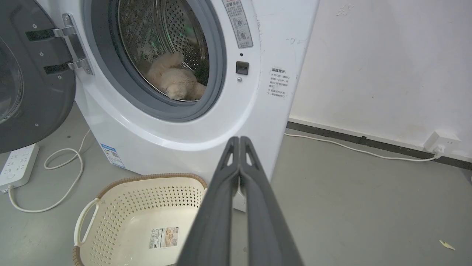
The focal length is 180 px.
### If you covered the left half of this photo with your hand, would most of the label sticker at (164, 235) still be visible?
no

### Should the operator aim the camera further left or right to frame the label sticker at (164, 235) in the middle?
left

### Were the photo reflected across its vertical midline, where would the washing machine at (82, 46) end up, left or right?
right

